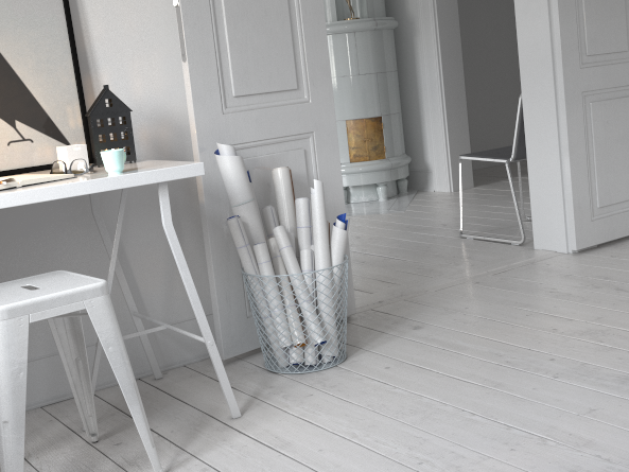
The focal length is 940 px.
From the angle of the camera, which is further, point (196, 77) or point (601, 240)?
point (601, 240)

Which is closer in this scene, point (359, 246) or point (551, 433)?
point (551, 433)

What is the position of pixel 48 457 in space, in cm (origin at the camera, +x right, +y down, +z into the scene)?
(-75, 62, 272)

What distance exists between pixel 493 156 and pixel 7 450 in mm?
3367

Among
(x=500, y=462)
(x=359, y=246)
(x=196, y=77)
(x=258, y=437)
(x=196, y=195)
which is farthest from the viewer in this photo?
(x=359, y=246)

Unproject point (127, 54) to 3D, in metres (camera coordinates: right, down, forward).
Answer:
(-0.64, -0.63, 3.23)

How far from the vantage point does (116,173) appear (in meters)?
2.61

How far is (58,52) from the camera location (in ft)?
9.97

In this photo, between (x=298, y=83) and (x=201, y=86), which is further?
(x=298, y=83)

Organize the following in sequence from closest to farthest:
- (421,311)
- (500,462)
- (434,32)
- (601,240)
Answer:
(500,462) → (421,311) → (601,240) → (434,32)

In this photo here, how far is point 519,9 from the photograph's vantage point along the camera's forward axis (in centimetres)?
450

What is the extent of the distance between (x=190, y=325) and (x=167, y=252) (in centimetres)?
28

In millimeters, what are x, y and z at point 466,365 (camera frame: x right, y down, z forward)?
(496, 422, 3090)

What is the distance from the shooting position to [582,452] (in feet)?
7.67

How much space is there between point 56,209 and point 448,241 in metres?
2.59

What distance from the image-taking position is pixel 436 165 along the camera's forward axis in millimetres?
7115

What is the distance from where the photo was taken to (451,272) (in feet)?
14.6

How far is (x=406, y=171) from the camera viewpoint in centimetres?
709

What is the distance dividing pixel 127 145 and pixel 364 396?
1060 mm

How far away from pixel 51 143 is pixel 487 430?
1619mm

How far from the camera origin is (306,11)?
3529mm

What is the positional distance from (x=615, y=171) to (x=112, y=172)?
9.37 feet

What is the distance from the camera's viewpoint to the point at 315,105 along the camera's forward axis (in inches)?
141
